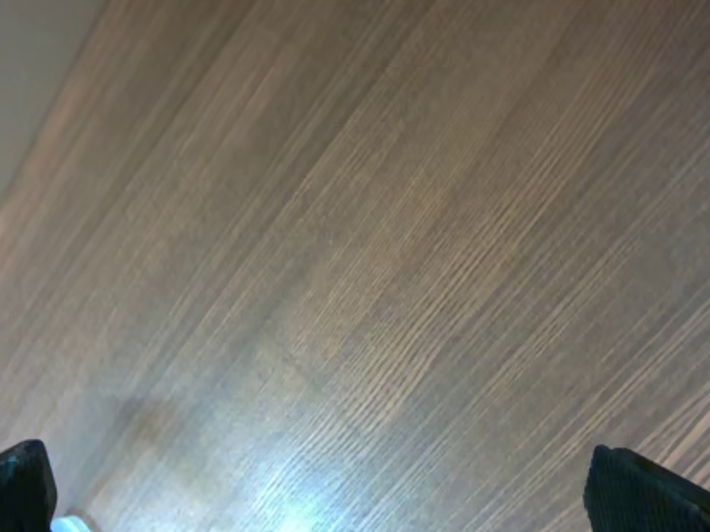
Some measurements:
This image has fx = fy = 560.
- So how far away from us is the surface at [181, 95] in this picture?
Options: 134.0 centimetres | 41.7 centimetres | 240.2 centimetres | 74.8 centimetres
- 41.7 centimetres
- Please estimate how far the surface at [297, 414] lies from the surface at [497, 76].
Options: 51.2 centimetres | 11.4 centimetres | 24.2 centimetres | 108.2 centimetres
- 24.2 centimetres
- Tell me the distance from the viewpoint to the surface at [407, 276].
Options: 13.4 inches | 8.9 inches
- 13.4 inches
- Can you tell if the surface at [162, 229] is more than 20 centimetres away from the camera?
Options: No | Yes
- Yes
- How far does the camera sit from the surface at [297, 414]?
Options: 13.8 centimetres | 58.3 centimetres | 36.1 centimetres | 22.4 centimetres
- 36.1 centimetres
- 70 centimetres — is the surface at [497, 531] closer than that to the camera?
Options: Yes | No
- Yes
